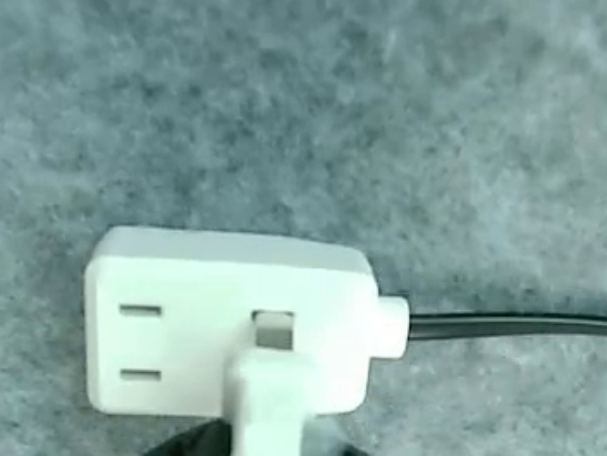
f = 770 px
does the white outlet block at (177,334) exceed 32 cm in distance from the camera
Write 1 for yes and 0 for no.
0

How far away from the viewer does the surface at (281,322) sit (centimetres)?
13.8 cm from the camera.

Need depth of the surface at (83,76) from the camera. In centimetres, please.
14.7 cm or so.

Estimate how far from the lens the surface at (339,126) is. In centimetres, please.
Approximately 15.1 cm.

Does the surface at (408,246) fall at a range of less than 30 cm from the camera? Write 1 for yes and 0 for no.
1

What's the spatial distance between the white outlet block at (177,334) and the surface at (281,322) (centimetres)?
roughly 1.9 cm

